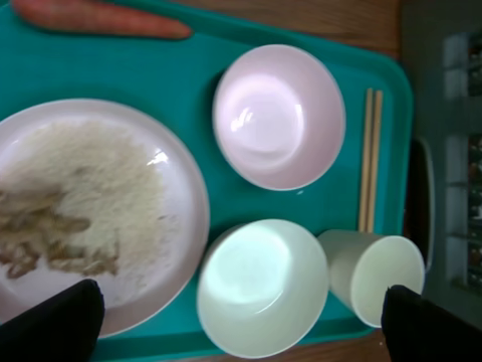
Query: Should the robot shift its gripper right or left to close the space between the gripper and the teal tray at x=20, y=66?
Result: left
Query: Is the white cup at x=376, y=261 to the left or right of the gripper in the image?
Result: right
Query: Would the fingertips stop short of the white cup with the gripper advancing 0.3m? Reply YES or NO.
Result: NO
